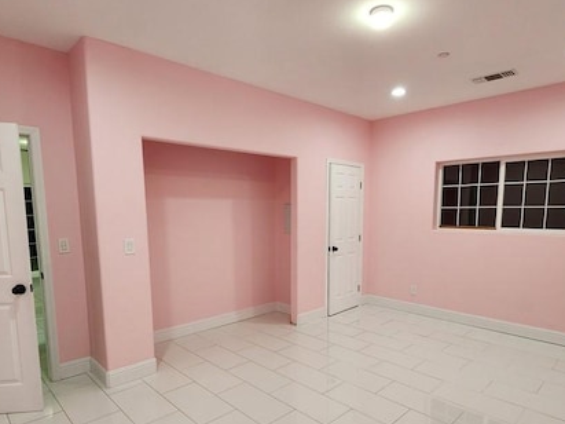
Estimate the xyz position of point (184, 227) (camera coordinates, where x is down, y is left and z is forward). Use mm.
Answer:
(218, 1144, 4378)

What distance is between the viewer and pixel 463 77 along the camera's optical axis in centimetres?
374

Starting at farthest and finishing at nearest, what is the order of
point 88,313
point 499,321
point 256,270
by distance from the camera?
1. point 256,270
2. point 499,321
3. point 88,313

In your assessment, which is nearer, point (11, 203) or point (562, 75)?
point (11, 203)

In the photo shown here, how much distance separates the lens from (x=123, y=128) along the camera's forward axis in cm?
314

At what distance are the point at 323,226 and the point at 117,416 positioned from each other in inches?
125

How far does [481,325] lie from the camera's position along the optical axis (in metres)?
4.31

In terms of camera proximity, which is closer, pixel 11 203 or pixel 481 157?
pixel 11 203

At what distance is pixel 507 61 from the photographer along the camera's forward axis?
331 cm

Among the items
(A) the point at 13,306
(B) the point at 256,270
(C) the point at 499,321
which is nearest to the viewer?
(A) the point at 13,306

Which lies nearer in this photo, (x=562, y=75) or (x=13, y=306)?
(x=13, y=306)

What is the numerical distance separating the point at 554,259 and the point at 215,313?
13.1ft

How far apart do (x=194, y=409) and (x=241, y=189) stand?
2899mm

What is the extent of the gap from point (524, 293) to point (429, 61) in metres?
2.77

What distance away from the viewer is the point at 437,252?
4759 mm

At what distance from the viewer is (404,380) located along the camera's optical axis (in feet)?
9.82

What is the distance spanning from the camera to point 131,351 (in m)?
3.11

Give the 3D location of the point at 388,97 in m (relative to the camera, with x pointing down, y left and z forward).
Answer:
(-1.31, -1.25, 4.41)

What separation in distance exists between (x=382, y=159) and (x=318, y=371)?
3350 millimetres

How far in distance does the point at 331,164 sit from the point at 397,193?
1104mm

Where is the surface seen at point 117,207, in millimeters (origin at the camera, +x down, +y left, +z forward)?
(-15, 1350, 3093)

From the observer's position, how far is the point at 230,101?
3828 millimetres

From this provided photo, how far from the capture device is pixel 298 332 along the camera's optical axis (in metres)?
4.32
